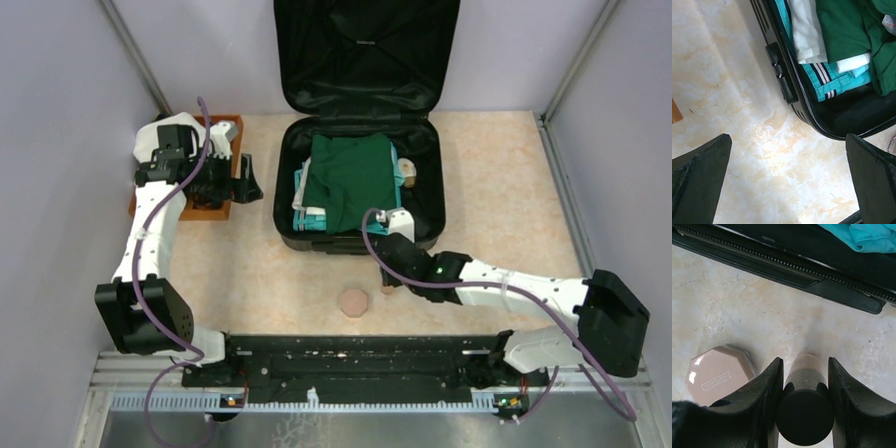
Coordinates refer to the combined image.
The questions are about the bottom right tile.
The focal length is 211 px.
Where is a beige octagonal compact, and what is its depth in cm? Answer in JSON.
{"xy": [719, 372], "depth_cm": 20.7}
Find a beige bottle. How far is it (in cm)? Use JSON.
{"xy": [803, 377], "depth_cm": 11.7}
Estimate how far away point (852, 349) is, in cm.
22.8
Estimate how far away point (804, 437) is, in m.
0.097
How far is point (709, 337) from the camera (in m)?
0.235
